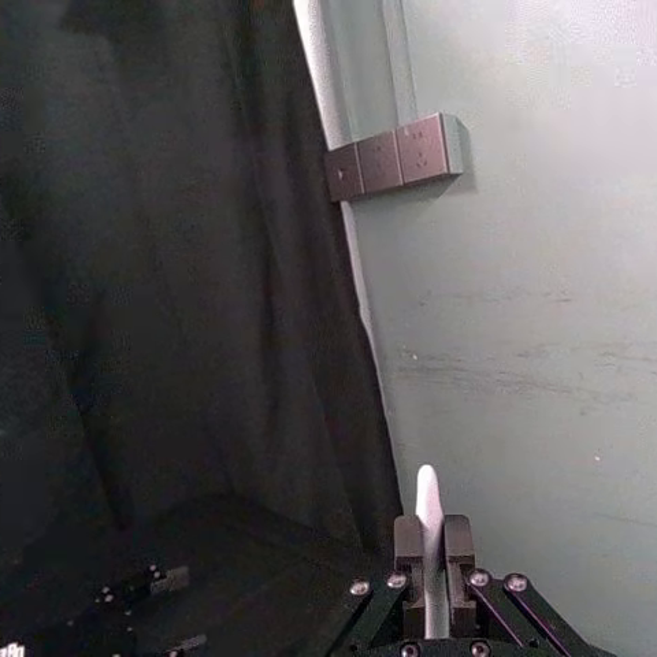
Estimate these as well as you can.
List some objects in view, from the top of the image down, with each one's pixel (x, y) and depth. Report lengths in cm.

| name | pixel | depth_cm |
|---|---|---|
| electrical outlet box | [429, 148] | 78.8 |
| electrical outlet box | [378, 155] | 85.4 |
| electrical outlet box | [341, 166] | 91.3 |

